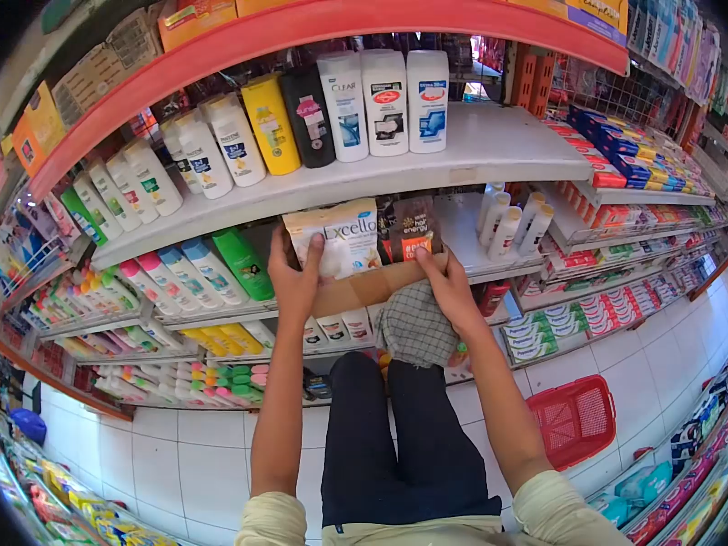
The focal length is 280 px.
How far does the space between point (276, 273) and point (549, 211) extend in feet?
1.588

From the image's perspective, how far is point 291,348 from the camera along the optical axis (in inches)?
13.46

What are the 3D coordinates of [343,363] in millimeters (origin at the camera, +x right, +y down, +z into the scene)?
(-45, 194, 576)

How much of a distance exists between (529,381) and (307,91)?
1196mm

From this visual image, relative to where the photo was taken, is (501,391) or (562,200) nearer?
(501,391)

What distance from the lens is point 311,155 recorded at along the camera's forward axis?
1.067 feet

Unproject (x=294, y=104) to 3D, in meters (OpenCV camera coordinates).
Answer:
(-0.080, -0.189, 0.265)

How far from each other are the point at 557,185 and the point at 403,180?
20.14 inches

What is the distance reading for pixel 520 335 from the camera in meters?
0.904

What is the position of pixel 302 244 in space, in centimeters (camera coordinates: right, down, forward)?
(-8.3, -3.8, 36.7)

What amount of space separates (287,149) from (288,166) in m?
0.025

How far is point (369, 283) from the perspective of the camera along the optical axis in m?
0.385

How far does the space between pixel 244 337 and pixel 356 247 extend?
0.447 m

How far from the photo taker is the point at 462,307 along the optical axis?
34.9 cm

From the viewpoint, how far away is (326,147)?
1.054 ft

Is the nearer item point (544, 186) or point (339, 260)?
point (339, 260)

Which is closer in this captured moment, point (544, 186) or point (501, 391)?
point (501, 391)

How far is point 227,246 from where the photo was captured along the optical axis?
1.344 ft

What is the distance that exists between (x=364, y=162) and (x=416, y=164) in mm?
65

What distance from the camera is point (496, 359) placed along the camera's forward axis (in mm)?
329

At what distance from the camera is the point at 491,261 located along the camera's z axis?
51.4 centimetres
